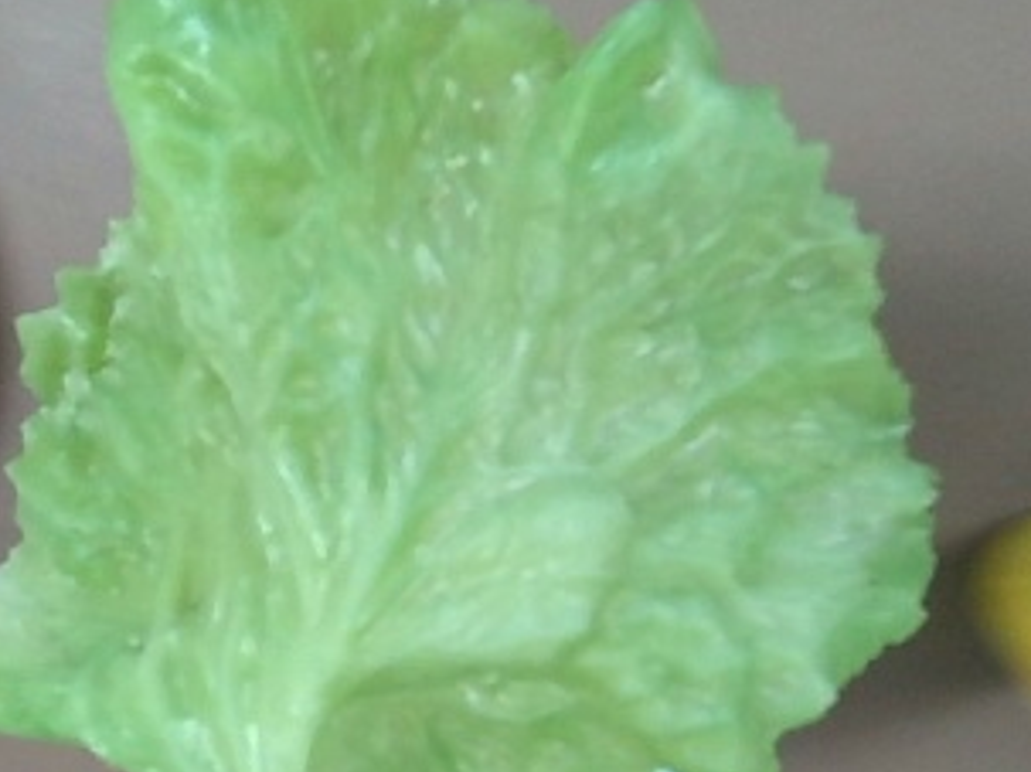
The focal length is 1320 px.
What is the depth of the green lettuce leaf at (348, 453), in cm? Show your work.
Physical size ~ 11.2 cm
Edge pixels: (24, 733), (767, 94)
Size in pixels = sqrt((767 - 24)**2 + (733 - 94)**2) = 980 px
Depth = focal length * physical size / size in pixels = 1320 * 11.2 / 980 = 15.1 cm
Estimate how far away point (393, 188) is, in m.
0.142
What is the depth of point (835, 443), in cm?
14.8
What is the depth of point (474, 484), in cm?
14.3
